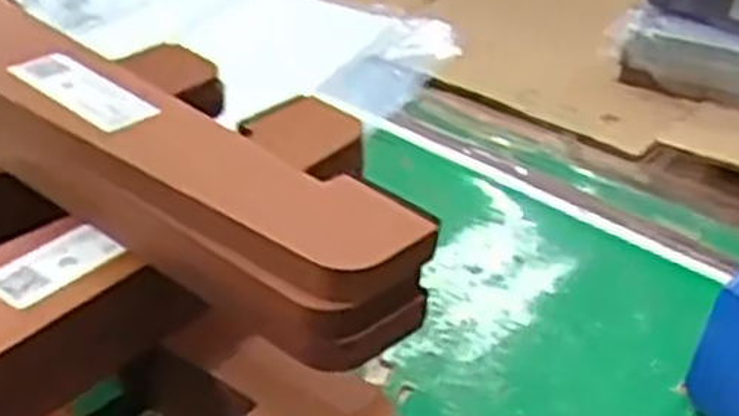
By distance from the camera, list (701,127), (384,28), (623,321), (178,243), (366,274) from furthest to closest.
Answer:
(384,28) > (701,127) > (623,321) > (178,243) > (366,274)

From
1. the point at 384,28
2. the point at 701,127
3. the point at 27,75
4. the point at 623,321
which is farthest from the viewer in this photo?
the point at 384,28

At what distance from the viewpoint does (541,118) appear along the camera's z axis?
0.728 meters

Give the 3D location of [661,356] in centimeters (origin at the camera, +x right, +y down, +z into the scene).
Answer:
(15.4, 7.8, 52.5)

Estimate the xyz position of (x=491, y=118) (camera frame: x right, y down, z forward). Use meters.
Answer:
(0.090, -0.066, 0.735)

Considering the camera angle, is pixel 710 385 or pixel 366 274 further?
pixel 710 385

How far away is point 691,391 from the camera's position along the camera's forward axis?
506 mm

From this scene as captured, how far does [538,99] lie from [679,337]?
0.275 m

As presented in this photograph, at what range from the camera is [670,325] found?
1.792 feet

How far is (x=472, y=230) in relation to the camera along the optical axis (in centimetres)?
62.2

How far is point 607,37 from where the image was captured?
0.756 meters

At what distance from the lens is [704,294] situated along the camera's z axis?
0.574m

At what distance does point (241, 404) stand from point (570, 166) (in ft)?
1.082

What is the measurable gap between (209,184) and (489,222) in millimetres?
263

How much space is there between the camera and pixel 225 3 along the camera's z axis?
876mm

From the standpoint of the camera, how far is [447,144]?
2.321 feet

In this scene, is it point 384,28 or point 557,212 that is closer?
point 557,212

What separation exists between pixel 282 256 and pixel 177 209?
0.183 ft

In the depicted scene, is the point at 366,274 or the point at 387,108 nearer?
the point at 366,274

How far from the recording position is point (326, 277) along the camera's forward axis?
1.209 ft

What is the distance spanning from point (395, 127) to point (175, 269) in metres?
0.331

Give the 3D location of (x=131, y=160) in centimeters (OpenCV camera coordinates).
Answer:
(-9.9, -2.0, 42.0)

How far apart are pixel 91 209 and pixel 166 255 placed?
2.04 inches
